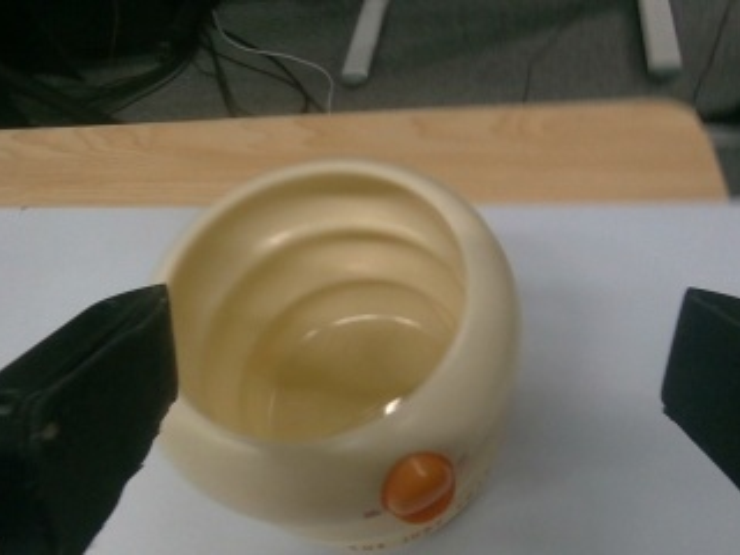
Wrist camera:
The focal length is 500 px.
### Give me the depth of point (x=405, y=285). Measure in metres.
0.19 meters

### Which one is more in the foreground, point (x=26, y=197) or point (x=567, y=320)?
Point (x=567, y=320)

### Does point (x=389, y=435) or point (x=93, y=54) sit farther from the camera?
Point (x=93, y=54)

